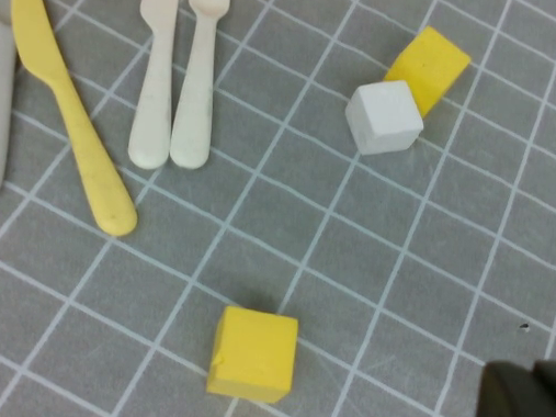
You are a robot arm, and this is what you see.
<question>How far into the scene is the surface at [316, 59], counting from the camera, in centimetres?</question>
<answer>Approx. 44.2 cm.</answer>
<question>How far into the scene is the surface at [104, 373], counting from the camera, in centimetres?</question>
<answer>Approx. 32.5 cm.</answer>
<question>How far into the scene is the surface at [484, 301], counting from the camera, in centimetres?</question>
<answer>Approx. 39.3 cm.</answer>
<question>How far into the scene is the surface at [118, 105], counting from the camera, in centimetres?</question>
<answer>Approx. 39.1 cm.</answer>
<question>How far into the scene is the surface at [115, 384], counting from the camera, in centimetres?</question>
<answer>Approx. 32.3 cm.</answer>
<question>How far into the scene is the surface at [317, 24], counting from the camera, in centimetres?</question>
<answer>Approx. 45.6 cm.</answer>
